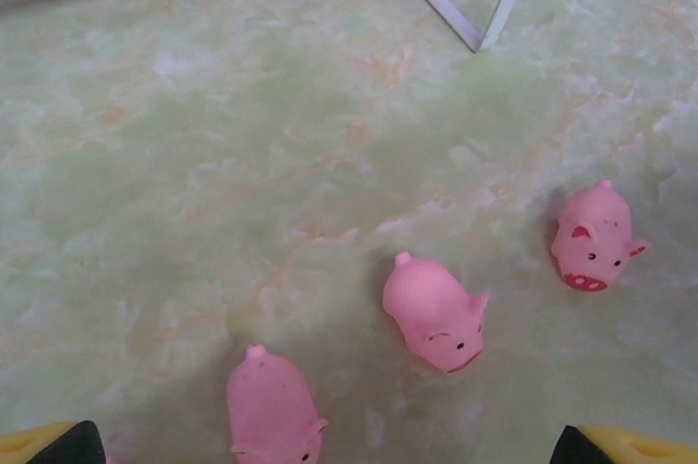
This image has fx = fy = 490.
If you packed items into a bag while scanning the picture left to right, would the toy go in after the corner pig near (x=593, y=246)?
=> No
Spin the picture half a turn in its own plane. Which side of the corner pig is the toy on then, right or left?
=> Right
